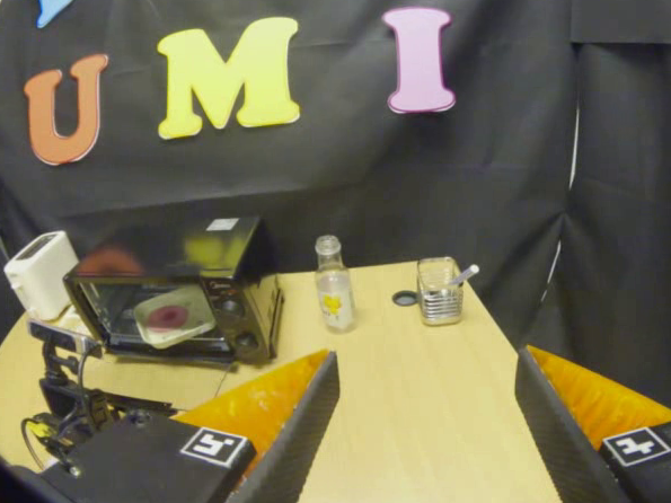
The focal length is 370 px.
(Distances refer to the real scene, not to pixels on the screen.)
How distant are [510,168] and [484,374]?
620 millimetres

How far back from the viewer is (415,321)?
2.099 ft

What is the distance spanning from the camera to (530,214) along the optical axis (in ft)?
2.920

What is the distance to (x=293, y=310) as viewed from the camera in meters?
0.714

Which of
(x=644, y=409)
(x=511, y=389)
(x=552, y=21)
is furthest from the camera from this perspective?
(x=552, y=21)

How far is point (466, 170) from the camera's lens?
838mm

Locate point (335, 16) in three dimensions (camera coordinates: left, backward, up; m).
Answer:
(0.036, -0.684, 0.616)

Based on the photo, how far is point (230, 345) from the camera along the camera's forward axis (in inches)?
21.41

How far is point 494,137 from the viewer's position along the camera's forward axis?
0.804 m

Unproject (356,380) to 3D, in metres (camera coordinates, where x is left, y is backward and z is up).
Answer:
(-0.024, -0.523, -0.224)

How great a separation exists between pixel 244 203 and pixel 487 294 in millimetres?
747

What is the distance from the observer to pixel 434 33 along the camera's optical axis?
691 millimetres

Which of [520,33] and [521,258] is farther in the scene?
[521,258]

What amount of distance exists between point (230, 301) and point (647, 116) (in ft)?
2.977

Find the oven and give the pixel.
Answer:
[177,289]

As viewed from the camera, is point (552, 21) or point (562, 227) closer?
point (552, 21)

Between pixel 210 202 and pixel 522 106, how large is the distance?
83.5 cm

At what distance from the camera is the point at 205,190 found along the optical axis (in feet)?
2.786
